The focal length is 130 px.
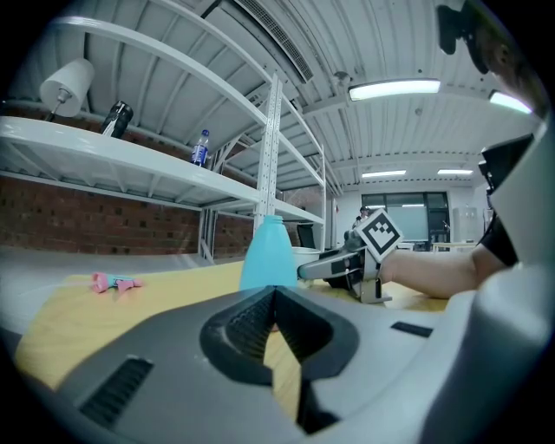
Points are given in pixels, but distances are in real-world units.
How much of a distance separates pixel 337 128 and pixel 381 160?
1498 mm

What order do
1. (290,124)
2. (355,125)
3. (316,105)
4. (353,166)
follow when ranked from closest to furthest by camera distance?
(290,124) < (316,105) < (355,125) < (353,166)

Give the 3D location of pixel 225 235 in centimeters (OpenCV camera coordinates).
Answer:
(-45.6, 12.0, 112.6)

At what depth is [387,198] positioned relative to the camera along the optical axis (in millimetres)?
3992

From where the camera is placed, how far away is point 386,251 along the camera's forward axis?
0.17 meters

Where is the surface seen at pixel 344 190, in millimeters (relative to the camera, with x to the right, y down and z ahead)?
(2699, -1251, 4746)

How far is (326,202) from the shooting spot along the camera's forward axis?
2212 mm

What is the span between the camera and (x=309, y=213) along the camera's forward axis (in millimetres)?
1016

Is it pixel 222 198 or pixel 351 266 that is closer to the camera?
pixel 351 266

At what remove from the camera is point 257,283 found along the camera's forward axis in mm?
141

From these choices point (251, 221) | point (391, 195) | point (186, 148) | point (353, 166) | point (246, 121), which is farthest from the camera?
point (391, 195)

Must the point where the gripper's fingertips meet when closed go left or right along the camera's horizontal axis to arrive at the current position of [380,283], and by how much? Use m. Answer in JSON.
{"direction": "right", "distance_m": 0.175}

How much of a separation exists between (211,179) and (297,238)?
2023 mm

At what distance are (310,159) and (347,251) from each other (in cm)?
287.2

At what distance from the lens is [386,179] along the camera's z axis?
144.39 inches

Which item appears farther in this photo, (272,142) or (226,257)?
(226,257)

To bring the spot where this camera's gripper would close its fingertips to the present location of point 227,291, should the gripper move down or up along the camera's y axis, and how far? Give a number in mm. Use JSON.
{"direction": "down", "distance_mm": 79}

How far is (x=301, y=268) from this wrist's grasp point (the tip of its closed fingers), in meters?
0.11

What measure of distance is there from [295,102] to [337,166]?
2277 millimetres

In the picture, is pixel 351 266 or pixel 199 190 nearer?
pixel 351 266

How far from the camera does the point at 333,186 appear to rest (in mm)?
4011

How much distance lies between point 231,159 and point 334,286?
42.79 inches

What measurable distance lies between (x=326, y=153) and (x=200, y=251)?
10.956 feet

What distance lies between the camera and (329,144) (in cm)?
256.1

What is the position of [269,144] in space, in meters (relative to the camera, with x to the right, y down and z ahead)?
(-0.034, -0.388, 0.597)

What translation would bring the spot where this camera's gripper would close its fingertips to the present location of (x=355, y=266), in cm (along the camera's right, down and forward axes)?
(12.8, 2.4, 9.0)

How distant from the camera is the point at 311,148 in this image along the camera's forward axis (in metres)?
1.35
